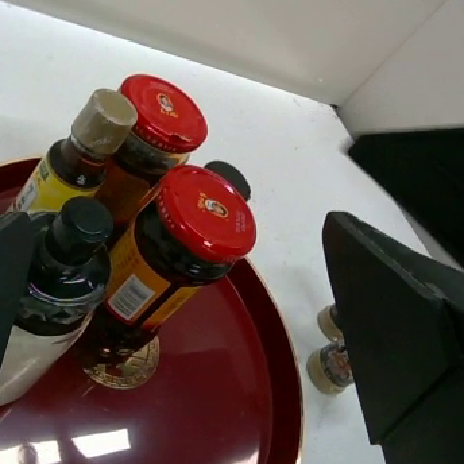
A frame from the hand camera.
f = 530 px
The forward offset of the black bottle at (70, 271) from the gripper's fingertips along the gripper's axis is 3.2 centimeters.
